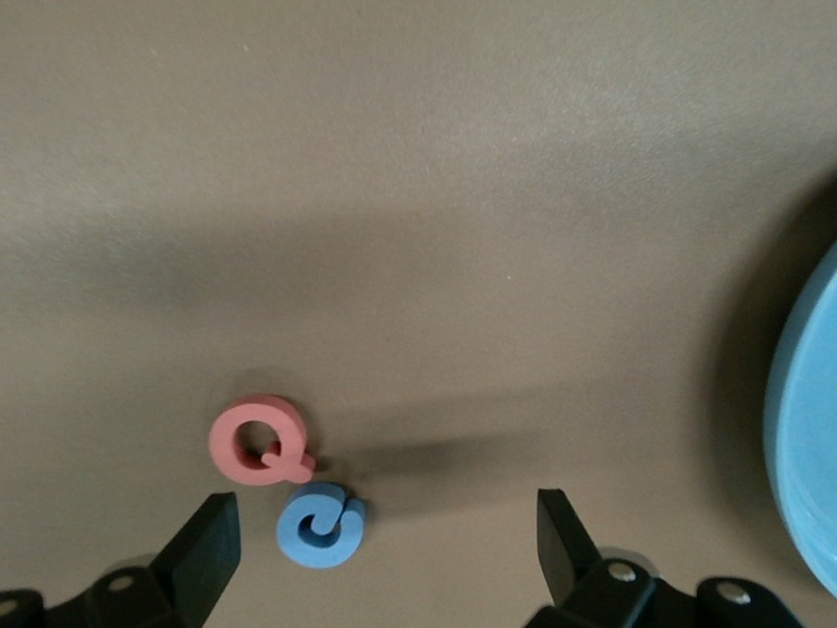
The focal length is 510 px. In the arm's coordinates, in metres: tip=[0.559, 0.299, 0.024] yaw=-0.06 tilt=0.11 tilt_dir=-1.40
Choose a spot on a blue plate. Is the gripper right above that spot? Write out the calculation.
Blue plate: at (798, 360)
Spot straight below the gripper: (390, 459)
Error right in the image ≈ 0.128 m
Error up in the image ≈ 0.046 m
Image right, in the arm's axes = (cos(yaw), sin(yaw)) = (cos(-0.06), sin(-0.06)) = (0.998, -0.060)
Image up, in the arm's axes = (-sin(yaw), cos(yaw)) = (0.060, 0.998)
Move = error right * image right + error up * image up = 0.128 * (0.998, -0.060) + 0.046 * (0.060, 0.998) = (0.131, 0.038) m
Target = tip + move = (0.559, 0.299) + (0.131, 0.038) = (0.690, 0.337) m
Length of the move = sqrt(0.131^2 + 0.038^2) = 0.136 m
Lined up (within 0.02 m)? 0.136 >= 0.02, so no
